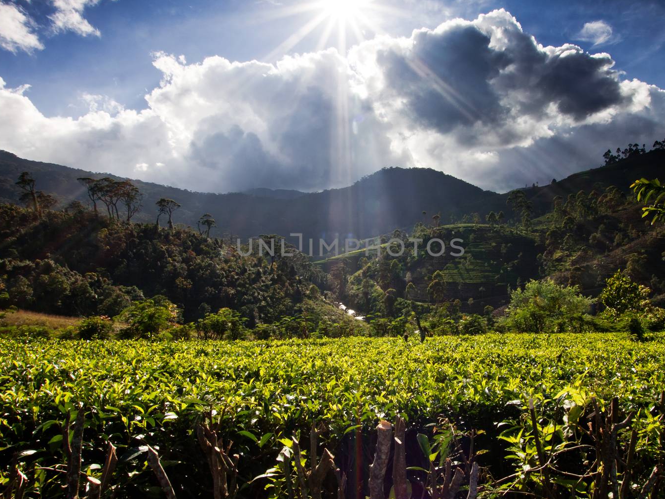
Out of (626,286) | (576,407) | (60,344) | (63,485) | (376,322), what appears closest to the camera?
(576,407)

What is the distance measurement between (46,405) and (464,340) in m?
9.62

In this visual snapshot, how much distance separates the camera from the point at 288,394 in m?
2.77

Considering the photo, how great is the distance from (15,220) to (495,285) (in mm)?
85631

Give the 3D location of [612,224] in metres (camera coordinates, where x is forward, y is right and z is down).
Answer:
(76.75, 59.80, -5.22)

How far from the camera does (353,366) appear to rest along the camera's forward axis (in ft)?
14.5

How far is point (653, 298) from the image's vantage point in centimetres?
5342

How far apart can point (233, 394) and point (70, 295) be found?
5572 centimetres

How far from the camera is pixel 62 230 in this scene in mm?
63219

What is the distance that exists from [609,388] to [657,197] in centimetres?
143

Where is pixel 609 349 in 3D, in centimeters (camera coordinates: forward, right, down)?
(666, 509, 184)

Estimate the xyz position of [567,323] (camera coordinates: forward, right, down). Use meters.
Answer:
(16.56, 10.70, 3.38)

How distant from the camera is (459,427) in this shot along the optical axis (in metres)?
2.78

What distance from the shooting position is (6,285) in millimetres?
46583

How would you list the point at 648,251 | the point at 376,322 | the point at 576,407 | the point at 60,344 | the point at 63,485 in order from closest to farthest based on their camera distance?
1. the point at 576,407
2. the point at 63,485
3. the point at 60,344
4. the point at 376,322
5. the point at 648,251

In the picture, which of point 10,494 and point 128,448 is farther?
point 128,448

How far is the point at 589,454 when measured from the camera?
1.74 meters

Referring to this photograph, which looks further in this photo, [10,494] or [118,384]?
[118,384]

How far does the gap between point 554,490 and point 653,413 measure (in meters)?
2.07

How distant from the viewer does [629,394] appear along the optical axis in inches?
117

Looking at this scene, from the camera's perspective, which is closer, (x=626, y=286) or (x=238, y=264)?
(x=626, y=286)

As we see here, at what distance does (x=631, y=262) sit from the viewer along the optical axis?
199 ft

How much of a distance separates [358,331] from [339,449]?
17292mm
